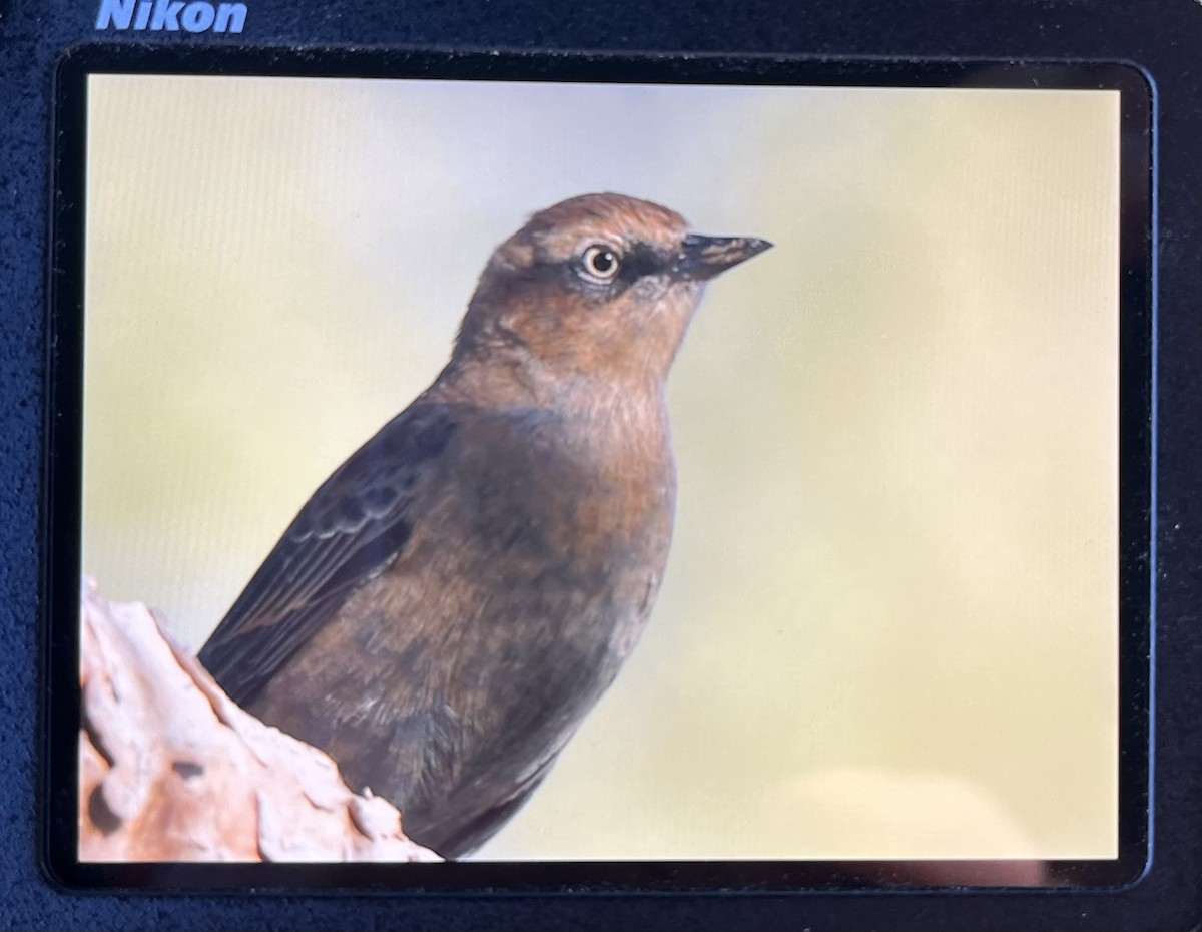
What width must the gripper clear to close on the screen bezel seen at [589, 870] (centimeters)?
6.9 centimeters.
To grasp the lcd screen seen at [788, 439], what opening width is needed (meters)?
0.068 meters.
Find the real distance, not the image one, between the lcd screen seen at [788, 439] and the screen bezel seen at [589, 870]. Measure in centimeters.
3.0 centimeters.
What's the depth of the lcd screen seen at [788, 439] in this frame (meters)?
0.083 meters.
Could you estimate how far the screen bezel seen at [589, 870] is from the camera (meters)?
0.082 meters.
